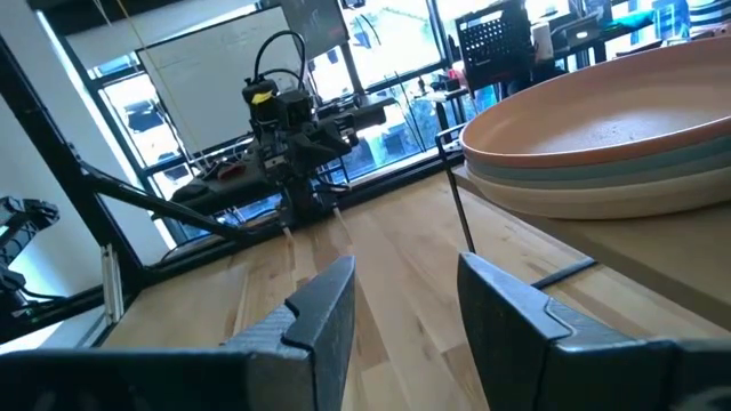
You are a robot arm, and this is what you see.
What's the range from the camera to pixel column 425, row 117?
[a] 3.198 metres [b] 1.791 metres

[a] 3.198 metres

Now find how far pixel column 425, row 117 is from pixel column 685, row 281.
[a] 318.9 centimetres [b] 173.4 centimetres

[a] 318.9 centimetres

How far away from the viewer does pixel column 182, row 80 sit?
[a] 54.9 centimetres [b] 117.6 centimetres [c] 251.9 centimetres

[c] 251.9 centimetres

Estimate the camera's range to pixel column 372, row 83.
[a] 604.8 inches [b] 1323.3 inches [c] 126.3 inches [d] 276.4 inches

[c] 126.3 inches

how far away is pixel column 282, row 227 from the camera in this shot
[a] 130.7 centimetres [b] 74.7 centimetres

[b] 74.7 centimetres

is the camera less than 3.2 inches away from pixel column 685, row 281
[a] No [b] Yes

[a] No

